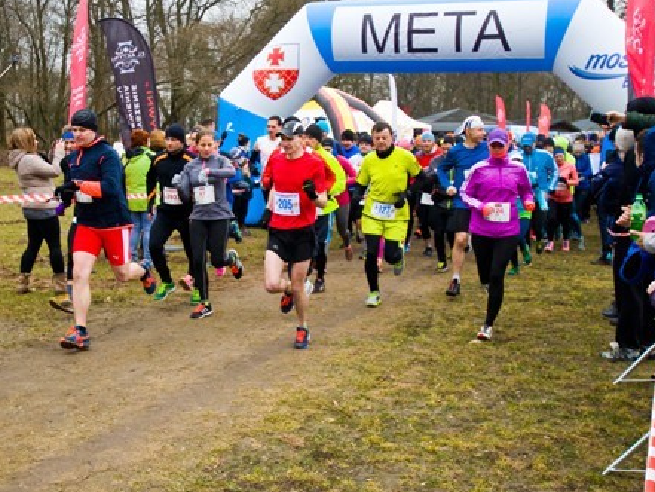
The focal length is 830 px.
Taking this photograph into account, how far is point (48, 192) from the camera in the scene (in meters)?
8.83

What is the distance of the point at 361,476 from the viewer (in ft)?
15.2

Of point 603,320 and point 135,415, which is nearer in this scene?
point 135,415

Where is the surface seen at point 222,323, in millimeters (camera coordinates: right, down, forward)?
(-1074, 783, 8423)

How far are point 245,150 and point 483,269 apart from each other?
7.65 metres

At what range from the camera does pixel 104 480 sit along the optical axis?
445 centimetres

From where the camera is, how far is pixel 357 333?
8.10m

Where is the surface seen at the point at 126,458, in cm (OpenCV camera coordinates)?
(-116, 122, 477)

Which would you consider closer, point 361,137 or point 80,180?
point 80,180

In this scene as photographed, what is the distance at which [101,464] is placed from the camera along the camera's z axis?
467cm

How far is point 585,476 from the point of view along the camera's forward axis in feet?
15.8

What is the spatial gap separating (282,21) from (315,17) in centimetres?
2375

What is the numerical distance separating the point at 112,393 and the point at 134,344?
1499mm

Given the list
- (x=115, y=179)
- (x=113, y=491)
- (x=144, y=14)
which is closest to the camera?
(x=113, y=491)

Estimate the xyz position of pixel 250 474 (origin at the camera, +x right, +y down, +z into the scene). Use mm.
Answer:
(-425, 1247, 4572)

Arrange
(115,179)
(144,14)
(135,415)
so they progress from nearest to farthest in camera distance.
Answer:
(135,415) < (115,179) < (144,14)

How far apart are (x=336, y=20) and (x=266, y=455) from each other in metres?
11.3

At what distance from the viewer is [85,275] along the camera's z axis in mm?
6958

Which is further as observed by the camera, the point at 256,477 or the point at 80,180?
the point at 80,180

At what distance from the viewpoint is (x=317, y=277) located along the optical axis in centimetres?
1038

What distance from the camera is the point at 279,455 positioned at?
487cm

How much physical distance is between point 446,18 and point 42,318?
885 centimetres

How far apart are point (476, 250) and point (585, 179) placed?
795 cm
